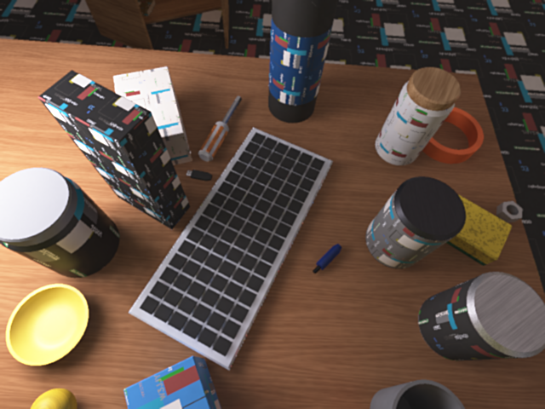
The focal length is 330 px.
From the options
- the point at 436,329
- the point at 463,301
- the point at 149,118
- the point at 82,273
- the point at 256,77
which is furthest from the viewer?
the point at 256,77

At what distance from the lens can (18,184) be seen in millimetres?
316

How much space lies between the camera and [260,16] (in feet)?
6.481

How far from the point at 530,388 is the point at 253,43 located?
1914 millimetres

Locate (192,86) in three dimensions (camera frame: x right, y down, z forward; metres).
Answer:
(-0.132, -0.195, 0.547)

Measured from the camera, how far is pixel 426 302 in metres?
0.387

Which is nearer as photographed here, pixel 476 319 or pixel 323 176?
pixel 476 319

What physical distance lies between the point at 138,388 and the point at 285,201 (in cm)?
26.0

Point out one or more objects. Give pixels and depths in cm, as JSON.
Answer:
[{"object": "box", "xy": [119, 145], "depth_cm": 27.1}, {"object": "can", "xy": [484, 319], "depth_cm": 28.9}]

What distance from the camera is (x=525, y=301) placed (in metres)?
0.298

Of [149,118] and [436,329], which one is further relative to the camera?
[436,329]

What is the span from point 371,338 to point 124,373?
27.7 cm

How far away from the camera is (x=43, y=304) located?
0.377 m

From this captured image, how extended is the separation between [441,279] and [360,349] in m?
0.140

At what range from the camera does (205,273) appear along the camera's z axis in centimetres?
39.0

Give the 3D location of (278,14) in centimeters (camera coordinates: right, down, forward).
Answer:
(0.6, -21.8, 37.9)

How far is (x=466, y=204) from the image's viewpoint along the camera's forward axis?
1.425 feet

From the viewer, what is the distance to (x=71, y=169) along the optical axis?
1.528 feet
